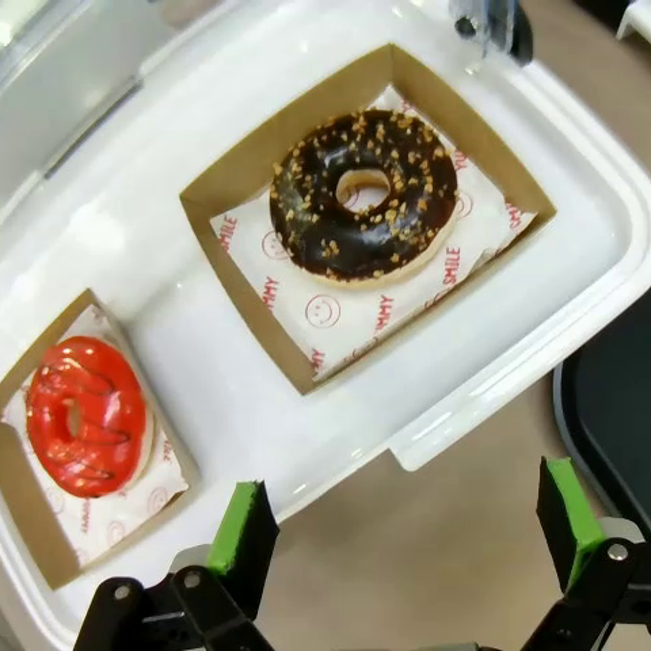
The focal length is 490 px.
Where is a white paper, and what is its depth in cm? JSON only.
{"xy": [332, 322], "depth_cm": 24.7}
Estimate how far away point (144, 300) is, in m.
0.274
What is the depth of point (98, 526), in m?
0.262
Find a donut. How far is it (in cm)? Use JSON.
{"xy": [375, 244], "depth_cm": 22.0}
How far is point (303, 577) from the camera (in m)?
0.244
